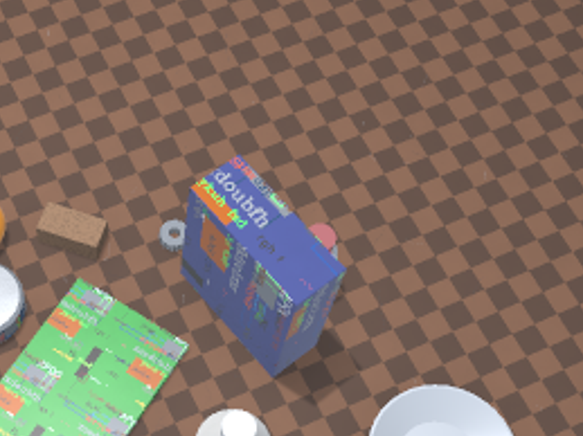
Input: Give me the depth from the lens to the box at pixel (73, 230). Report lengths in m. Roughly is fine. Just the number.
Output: 1.2
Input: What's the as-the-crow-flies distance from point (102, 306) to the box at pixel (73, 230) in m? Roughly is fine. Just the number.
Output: 0.1
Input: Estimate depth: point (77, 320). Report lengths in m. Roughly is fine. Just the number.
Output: 1.2
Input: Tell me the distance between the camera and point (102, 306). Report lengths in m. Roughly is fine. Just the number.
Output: 1.2
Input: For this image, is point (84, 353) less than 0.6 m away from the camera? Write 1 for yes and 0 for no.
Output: 0
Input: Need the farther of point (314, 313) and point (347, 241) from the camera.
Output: point (347, 241)
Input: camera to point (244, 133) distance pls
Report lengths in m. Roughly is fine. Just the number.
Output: 1.3
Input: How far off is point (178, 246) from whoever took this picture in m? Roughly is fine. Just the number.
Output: 1.3
